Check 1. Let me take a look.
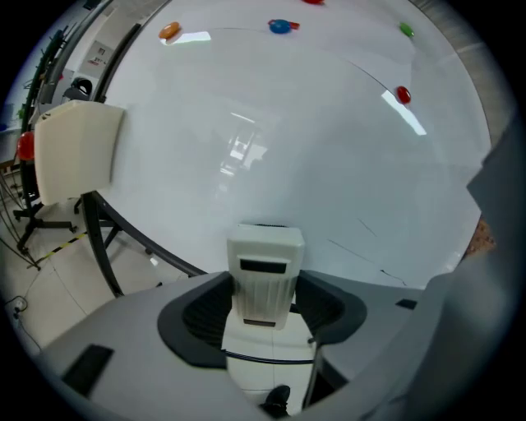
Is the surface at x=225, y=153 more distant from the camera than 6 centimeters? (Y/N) Y
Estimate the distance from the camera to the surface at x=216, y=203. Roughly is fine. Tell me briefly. I'd estimate 12 centimeters.
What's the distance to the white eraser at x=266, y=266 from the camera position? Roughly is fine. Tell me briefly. Somewhere near 8 centimeters.
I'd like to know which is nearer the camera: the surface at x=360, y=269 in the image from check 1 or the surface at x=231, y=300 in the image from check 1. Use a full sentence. The nearer one is the surface at x=231, y=300 in the image from check 1.
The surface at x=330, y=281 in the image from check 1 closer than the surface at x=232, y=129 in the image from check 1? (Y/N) Y
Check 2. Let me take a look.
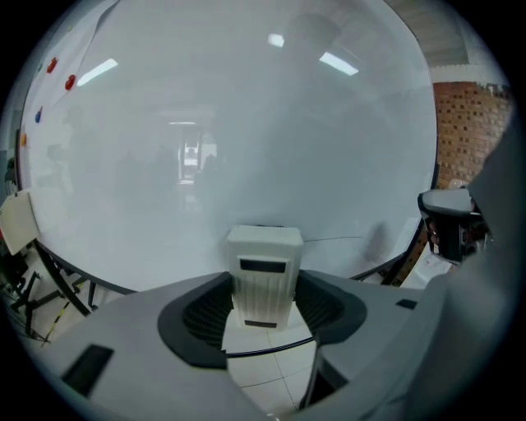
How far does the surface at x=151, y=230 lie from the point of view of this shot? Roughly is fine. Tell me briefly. Its depth is about 10 centimeters.
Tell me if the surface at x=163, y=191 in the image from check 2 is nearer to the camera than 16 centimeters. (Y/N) Y
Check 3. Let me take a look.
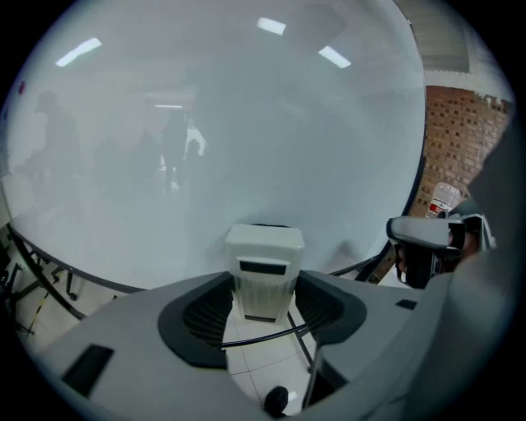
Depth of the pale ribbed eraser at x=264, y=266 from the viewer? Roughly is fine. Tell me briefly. 7 centimeters.
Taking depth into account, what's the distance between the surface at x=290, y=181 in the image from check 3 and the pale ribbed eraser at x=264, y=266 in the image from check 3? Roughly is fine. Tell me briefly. ~7 centimeters
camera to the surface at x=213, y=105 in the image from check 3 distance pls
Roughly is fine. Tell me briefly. 7 centimeters, roughly.
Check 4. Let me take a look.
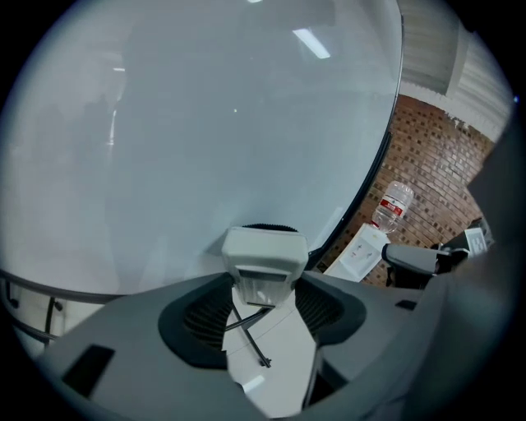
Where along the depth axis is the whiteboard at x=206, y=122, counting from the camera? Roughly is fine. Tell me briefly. It's about 6 centimeters away.
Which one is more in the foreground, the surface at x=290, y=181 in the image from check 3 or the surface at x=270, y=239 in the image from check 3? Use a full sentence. The closer one is the surface at x=270, y=239 in the image from check 3.
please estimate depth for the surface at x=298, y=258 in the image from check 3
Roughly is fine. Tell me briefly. Roughly 7 centimeters from the viewpoint.
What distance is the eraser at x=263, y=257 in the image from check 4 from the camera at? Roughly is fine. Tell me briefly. Roughly 7 centimeters.
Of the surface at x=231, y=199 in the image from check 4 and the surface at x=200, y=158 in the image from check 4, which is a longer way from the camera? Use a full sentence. The surface at x=231, y=199 in the image from check 4 lies farther out.
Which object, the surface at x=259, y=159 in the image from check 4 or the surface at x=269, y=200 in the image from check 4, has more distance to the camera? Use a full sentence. The surface at x=269, y=200 in the image from check 4 is further.
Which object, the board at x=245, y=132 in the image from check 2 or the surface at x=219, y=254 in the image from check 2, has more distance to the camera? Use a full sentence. The surface at x=219, y=254 in the image from check 2 lies farther out.
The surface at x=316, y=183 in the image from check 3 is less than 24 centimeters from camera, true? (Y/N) Y
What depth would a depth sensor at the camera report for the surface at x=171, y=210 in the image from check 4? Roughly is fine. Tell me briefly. About 7 centimeters from the camera.
